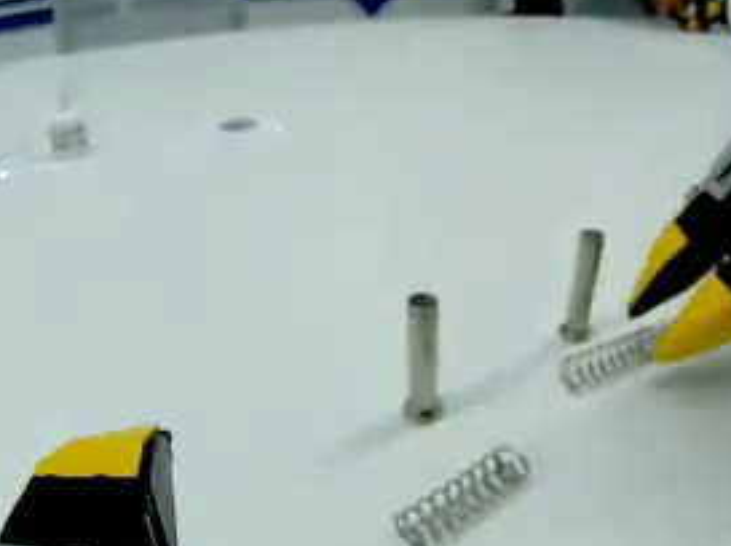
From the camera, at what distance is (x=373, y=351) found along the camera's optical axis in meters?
0.271

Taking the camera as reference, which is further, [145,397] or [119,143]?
[119,143]

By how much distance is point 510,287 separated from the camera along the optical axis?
310 mm

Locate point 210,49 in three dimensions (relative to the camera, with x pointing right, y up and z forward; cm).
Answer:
(-27.2, 35.7, 87.4)

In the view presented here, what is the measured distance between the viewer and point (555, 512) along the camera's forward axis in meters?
0.188

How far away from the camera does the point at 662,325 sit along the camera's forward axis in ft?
0.882

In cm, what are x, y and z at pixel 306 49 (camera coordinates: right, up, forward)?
(-10.4, 35.3, 86.3)

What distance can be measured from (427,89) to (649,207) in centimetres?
34.8

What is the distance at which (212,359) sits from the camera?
0.877ft

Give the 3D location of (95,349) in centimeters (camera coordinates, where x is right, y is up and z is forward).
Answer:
(-14.0, -4.4, 26.9)

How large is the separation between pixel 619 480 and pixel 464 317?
12.1 cm

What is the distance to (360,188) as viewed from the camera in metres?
0.422

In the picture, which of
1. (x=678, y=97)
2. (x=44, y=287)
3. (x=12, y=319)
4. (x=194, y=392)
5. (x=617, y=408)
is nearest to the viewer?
(x=617, y=408)

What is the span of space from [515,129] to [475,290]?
277mm

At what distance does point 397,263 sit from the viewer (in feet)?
1.099

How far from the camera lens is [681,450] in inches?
7.96

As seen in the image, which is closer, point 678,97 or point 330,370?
point 330,370

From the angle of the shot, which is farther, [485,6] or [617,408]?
[485,6]

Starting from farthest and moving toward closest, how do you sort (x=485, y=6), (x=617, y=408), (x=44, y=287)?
(x=485, y=6), (x=44, y=287), (x=617, y=408)

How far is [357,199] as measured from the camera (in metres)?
0.406

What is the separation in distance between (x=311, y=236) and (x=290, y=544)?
0.214 meters

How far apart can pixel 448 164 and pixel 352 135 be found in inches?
4.24

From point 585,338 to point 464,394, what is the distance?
0.073 m
